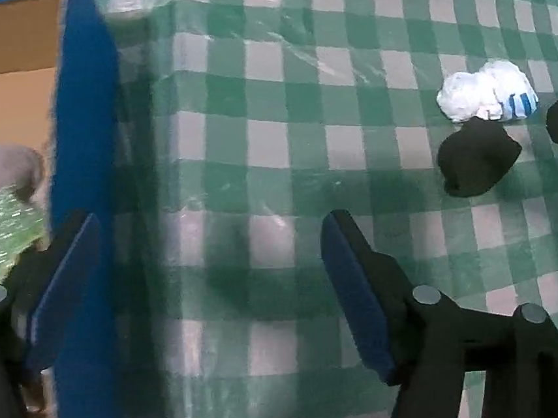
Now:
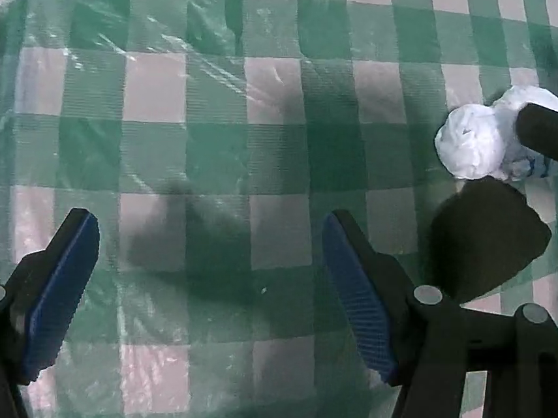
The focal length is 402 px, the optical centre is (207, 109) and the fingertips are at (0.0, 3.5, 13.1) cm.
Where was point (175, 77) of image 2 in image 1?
[275, 56]
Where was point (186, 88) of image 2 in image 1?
[283, 62]
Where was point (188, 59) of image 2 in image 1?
[282, 45]
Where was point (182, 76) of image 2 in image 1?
[279, 55]
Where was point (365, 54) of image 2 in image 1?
[388, 46]
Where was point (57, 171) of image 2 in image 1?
[206, 106]
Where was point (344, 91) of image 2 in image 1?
[377, 68]
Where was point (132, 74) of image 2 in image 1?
[249, 52]
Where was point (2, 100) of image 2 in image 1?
[161, 65]
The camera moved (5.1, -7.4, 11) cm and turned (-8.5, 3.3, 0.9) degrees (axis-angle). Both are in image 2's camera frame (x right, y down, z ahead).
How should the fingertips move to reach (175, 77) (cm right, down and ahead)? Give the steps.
Match in image 1: (275, 56)
Lens distortion: small
Corrected for the turn = (275, 56) rotated by (8.5, -3.3, -0.9) degrees = (252, -7)
Disparity in y = -7 - 77 = -84 px
Pixels from centre = -7 - 109 = -116 px
Depth = (focal length * move down - pixels from centre * move ahead) / disparity = (402 * (-7.4) - (-116) * 11) / (-84) = (-2974.8 - (-1276)) / (-84) = -1698.8 / (-84) = 20.2 cm
Right of the camera = (x - centre x) * depth / focal length = (175 - 207) * 20.2 / 402 = -1.6 cm
Down from the camera = (y - centre y) * depth / focal length = (77 - 109) * 20.2 / 402 = -1.6 cm
From the fingertips = (right, down, depth) - fingertips = (-1.6, -1.6, 20.2) - (0.0, 3.5, 13.1) = (-1.6, -5.1, 7.1) cm
Between the fingers? no
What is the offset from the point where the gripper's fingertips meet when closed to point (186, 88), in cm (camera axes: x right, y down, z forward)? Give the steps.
Match in image 1: (283, 62)
Lens distortion: small
Corrected for the turn = (283, 62) rotated by (8.5, -3.3, -0.9) degrees = (260, 0)
Disparity in y = 0 - 88 = -88 px
Pixels from centre = 0 - 109 = -109 px
Depth = (focal length * move down - pixels from centre * move ahead) / disparity = (402 * (-7.4) - (-109) * 11) / (-88) = (-2974.8 - (-1199)) / (-88) = -1775.8 / (-88) = 20.2 cm
Right of the camera = (x - centre x) * depth / focal length = (186 - 207) * 20.2 / 402 = -1.1 cm
Down from the camera = (y - centre y) * depth / focal length = (88 - 109) * 20.2 / 402 = -1.1 cm
From the fingertips = (right, down, depth) - fingertips = (-1.1, -1.1, 20.2) - (0.0, 3.5, 13.1) = (-1.1, -4.6, 7.1) cm
Between the fingers? no
